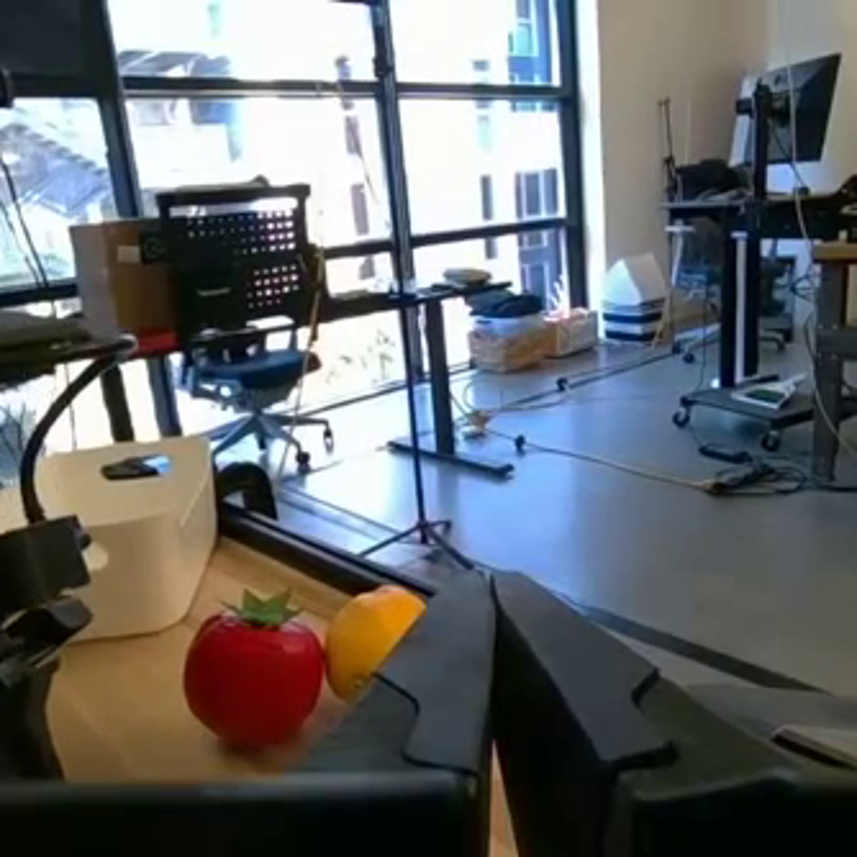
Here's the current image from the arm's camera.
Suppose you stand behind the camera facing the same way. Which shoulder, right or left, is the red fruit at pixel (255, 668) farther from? right
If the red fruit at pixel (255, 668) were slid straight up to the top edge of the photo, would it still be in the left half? yes
